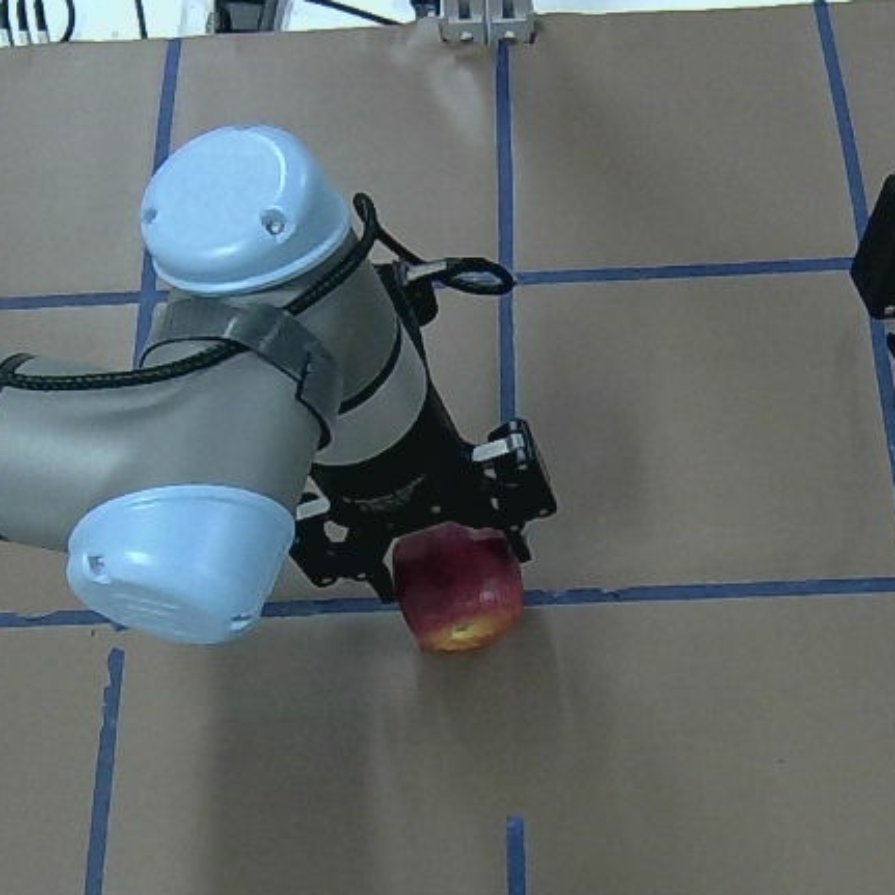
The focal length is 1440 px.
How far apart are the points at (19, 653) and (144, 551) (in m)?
0.41
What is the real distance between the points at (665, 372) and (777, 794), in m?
0.29
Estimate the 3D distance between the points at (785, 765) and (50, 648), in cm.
44.9
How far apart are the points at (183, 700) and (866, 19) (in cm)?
69.6
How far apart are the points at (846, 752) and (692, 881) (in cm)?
11.9
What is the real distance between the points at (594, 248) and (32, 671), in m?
0.47
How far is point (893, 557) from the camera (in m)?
0.88
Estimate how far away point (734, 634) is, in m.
0.87
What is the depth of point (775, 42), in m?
1.05
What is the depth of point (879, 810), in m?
0.82
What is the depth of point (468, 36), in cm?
105.3
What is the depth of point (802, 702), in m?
0.85
